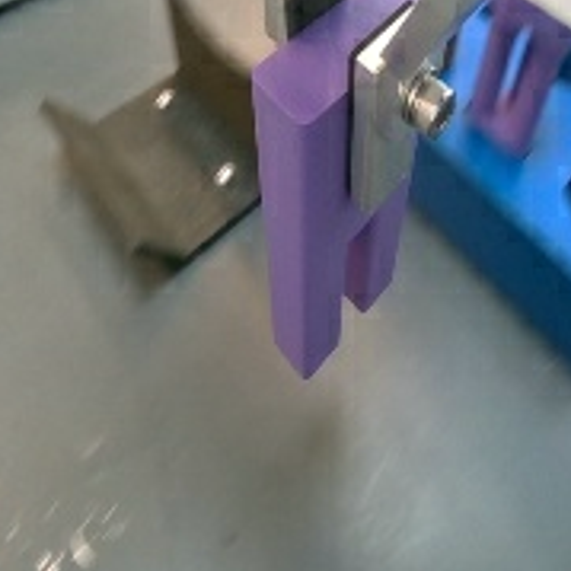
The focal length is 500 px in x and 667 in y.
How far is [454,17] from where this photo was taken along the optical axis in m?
0.095

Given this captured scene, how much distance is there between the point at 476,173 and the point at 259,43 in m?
0.216

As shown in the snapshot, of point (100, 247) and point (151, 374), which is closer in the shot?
point (151, 374)

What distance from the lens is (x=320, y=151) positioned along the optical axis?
0.426 feet

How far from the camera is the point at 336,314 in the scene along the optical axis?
19.0 cm

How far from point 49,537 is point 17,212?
0.166m

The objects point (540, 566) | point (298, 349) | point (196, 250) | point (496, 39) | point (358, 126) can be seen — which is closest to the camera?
point (358, 126)

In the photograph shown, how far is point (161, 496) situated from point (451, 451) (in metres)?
0.148

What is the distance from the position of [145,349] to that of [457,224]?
0.195 m

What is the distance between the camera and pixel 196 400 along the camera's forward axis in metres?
0.275

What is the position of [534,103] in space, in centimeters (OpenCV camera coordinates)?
(13.6, -7.4, 25.7)

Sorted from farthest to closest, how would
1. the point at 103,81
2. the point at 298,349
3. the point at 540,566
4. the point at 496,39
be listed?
the point at 103,81 → the point at 496,39 → the point at 540,566 → the point at 298,349

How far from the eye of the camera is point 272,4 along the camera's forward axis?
13.1 cm

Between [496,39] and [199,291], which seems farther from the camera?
[199,291]

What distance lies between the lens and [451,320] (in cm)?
29.3

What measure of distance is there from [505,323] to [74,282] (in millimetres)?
260

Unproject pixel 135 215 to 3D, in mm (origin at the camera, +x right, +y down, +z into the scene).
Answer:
(-87, -31, 296)

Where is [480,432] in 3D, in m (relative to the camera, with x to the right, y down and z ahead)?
(0.104, 0.059, 0.263)

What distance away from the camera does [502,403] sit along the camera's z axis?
27.0 cm

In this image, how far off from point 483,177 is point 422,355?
0.084 meters

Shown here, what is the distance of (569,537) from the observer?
9.40 inches

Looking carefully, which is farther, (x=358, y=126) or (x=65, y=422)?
(x=65, y=422)

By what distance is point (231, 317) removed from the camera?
29.7 centimetres
